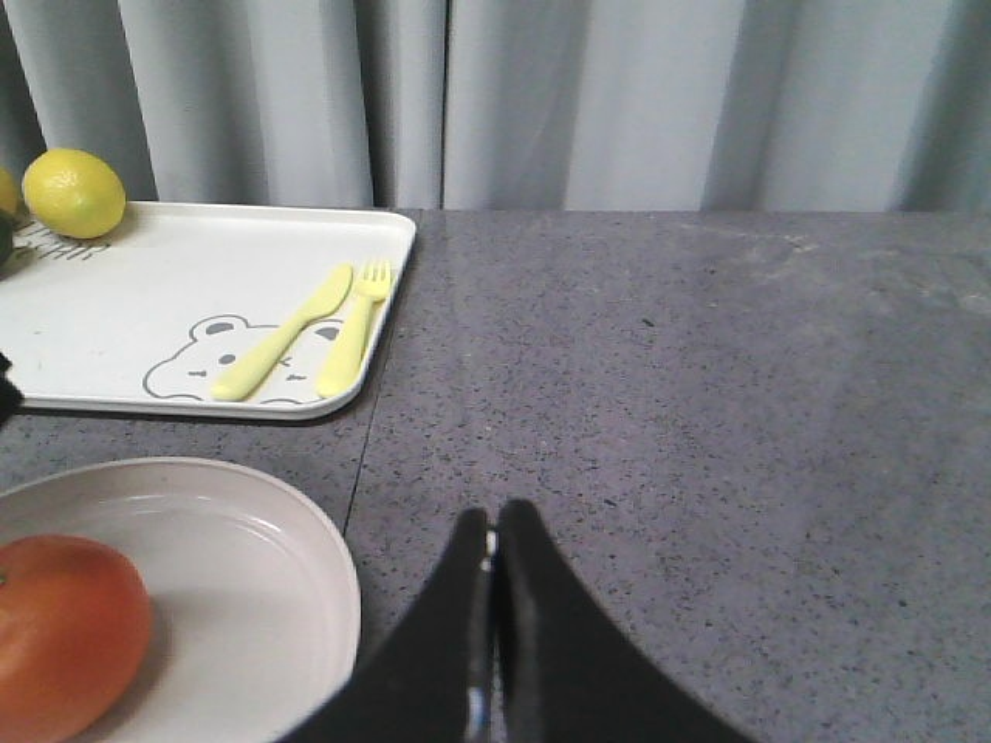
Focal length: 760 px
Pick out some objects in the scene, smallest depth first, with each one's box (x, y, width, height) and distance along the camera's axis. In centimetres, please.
white tray: [0, 458, 361, 285]; 32.0 cm
yellow plastic knife: [211, 263, 142, 138]; 43.7 cm
yellow plastic fork: [316, 262, 76, 136]; 43.8 cm
white tray: [0, 203, 415, 216]; 50.0 cm
yellow lemon: [23, 149, 102, 89]; 55.7 cm
gray curtain: [0, 0, 991, 212]; 62.7 cm

